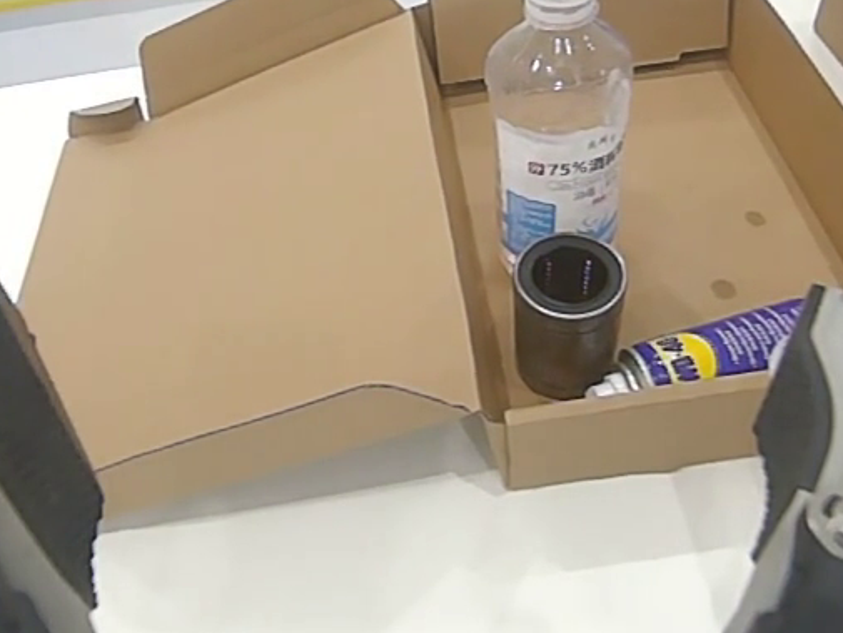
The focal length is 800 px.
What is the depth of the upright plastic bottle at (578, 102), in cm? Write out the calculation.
Actual size ≈ 6.2 cm
Opposite edges: (491, 111), (631, 97)
Size in the image = √((631 - 491)² + (111 - 97)²) = 141 px
Distance = focal length × actual size / size in the image = 800 × 6.2 / 141 = 35.2 cm
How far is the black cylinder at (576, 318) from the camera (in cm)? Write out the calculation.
Actual size ≈ 4.7 cm
Opposite edges: (513, 318), (621, 318)
Size in the image = 621 - 513 = 108 px
Distance = focal length × actual size / size in the image = 800 × 4.7 / 108 = 34.8 cm
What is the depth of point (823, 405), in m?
0.101
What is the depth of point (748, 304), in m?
0.420
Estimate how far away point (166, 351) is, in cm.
41.1
